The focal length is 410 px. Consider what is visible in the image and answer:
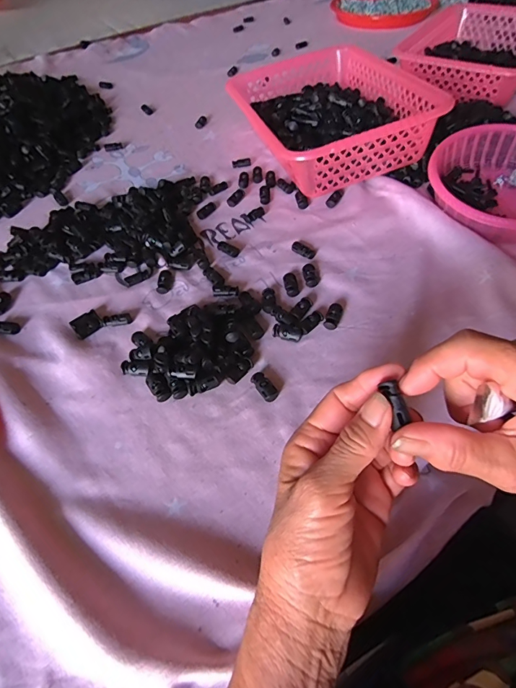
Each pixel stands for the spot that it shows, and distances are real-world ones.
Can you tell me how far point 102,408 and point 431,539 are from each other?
0.932 feet

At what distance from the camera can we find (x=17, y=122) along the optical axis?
1.925 feet

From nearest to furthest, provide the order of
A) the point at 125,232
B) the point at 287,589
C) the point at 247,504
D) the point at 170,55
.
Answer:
the point at 287,589 < the point at 247,504 < the point at 125,232 < the point at 170,55

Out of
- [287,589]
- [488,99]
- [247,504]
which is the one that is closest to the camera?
[287,589]

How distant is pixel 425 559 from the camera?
0.992 feet

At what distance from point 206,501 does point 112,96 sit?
0.751 metres

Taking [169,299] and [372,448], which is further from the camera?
[169,299]

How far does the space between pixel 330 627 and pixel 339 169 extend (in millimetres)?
441

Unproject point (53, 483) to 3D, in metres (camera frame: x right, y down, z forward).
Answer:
(-0.158, 0.107, 0.323)

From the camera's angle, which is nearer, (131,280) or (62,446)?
(62,446)

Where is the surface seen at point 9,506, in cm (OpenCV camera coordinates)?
(-18.0, 11.7, 30.3)

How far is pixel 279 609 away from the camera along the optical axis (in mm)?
208

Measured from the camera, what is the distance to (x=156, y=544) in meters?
0.283

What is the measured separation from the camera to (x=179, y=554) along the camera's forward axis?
0.278 meters

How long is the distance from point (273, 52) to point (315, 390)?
30.74 inches

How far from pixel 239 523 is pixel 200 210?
0.374m

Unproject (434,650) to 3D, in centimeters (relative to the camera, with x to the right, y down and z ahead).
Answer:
(10.4, 18.0, 24.8)

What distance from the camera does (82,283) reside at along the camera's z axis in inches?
17.82

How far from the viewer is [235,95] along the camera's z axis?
22.13 inches

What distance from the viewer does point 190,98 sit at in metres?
0.719

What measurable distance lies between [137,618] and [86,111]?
0.726 m

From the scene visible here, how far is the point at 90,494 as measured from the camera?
31.5 centimetres

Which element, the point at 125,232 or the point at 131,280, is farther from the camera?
the point at 125,232
